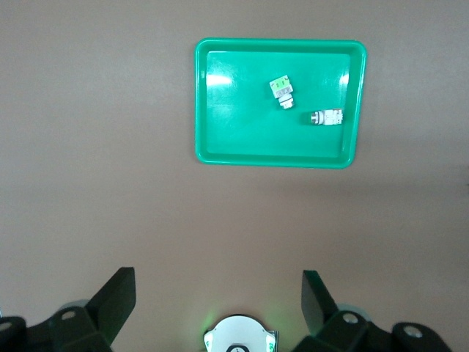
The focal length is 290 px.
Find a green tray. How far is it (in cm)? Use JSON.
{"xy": [243, 127], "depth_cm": 61.6}
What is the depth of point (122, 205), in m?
0.673
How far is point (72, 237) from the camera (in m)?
0.699
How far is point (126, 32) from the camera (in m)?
0.575
